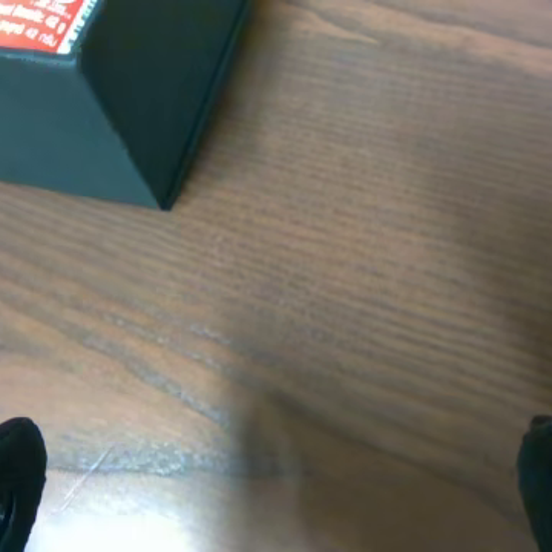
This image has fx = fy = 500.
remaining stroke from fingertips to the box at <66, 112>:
86mm
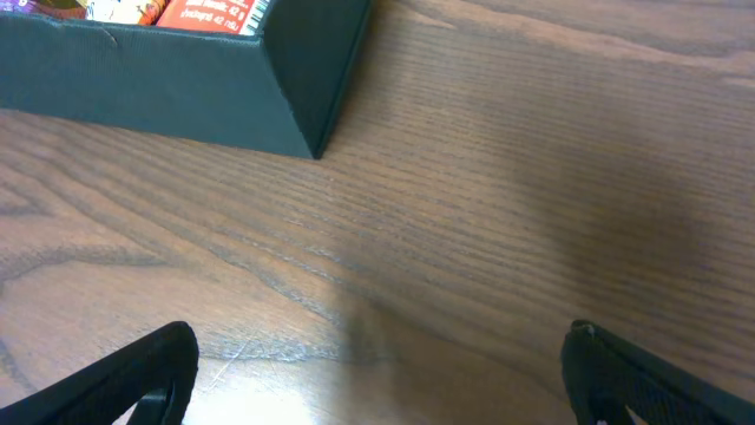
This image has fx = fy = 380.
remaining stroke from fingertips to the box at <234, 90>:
87mm
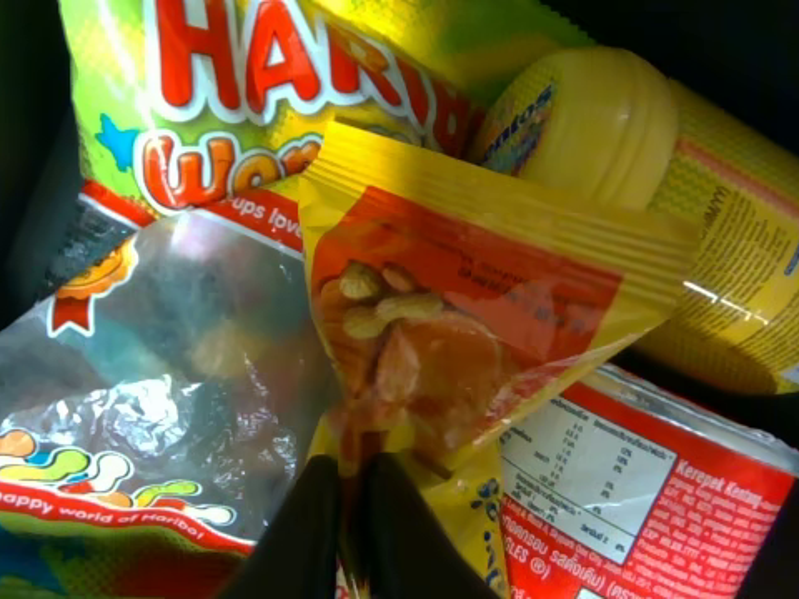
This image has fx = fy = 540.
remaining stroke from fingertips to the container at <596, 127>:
34mm
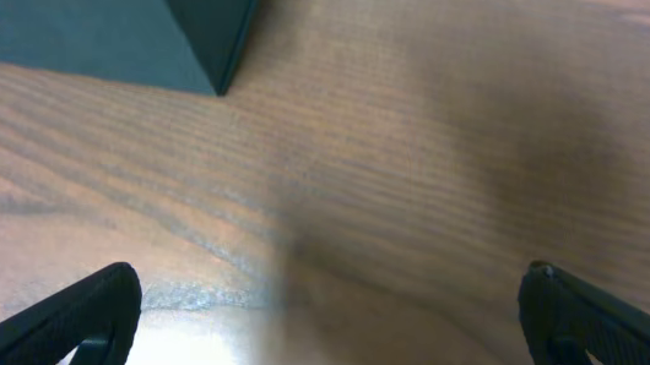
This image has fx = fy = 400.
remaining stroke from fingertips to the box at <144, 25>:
81mm
